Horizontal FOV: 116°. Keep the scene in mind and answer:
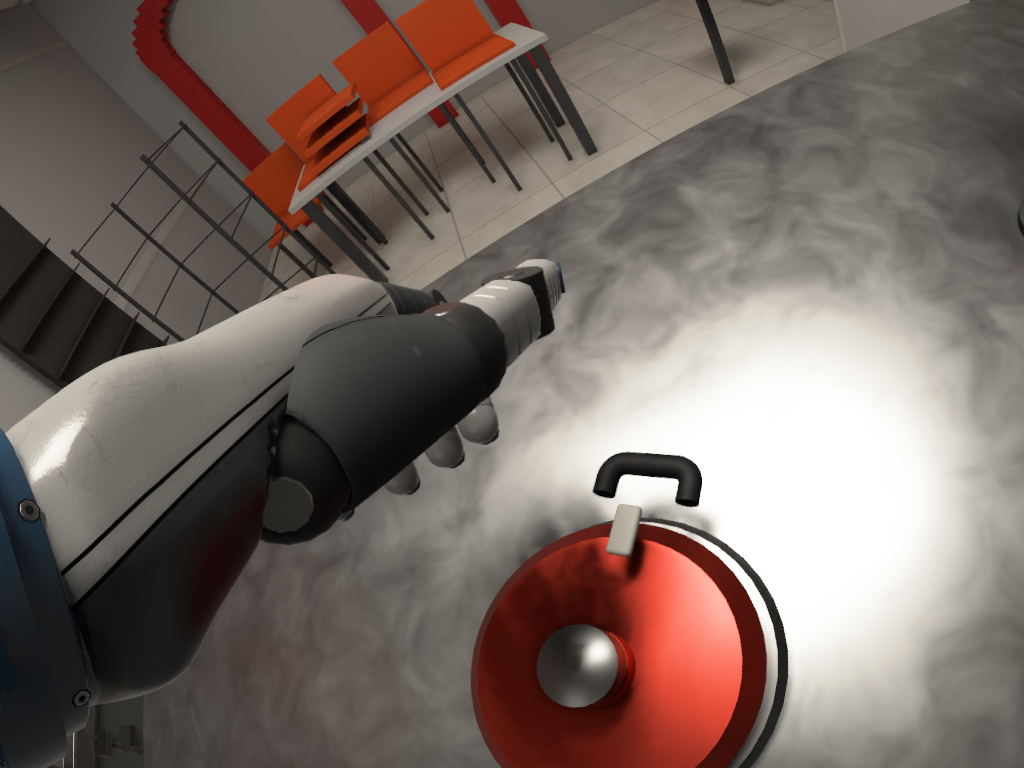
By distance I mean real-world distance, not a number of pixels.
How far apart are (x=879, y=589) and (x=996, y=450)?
10.2 cm

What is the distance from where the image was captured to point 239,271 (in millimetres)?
3257

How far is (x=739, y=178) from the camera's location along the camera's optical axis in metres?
0.380

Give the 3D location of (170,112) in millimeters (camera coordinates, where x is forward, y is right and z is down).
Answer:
(2804, -2549, -2027)

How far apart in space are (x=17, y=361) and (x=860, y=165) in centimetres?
254.9

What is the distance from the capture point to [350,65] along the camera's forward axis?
2067mm

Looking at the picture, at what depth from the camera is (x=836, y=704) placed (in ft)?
0.550

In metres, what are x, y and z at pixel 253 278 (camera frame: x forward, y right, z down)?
(3.390, -1.926, -0.786)

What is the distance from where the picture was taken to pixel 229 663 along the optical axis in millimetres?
370

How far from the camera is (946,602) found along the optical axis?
162mm

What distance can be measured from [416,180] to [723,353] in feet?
10.044

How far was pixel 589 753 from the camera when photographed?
18.1 cm

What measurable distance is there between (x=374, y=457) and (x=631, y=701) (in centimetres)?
16.7

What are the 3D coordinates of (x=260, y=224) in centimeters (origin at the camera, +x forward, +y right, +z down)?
(369.1, -207.4, -131.5)

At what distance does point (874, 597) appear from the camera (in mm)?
185

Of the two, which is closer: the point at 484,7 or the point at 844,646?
the point at 844,646

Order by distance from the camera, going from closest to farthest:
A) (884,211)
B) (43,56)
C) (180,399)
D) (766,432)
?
(180,399) < (766,432) < (884,211) < (43,56)

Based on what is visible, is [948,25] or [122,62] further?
[122,62]

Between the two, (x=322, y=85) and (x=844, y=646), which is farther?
(x=322, y=85)

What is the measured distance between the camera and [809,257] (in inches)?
12.00

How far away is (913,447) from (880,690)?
12.6cm

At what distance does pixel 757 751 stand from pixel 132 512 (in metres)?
0.246

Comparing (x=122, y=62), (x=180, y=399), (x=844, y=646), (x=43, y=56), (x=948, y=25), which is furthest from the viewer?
(x=122, y=62)
